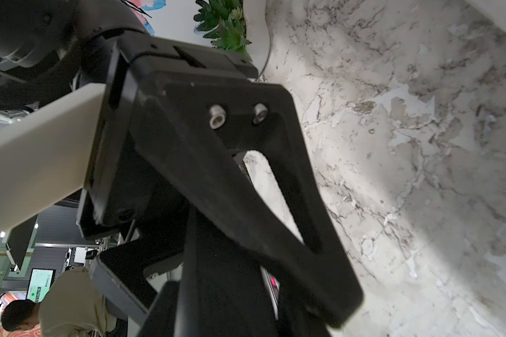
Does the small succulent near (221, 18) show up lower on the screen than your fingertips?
no
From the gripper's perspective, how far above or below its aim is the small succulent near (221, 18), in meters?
0.048 m up
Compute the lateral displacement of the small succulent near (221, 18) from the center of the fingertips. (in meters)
0.008 m left
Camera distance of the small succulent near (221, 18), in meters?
0.375 m
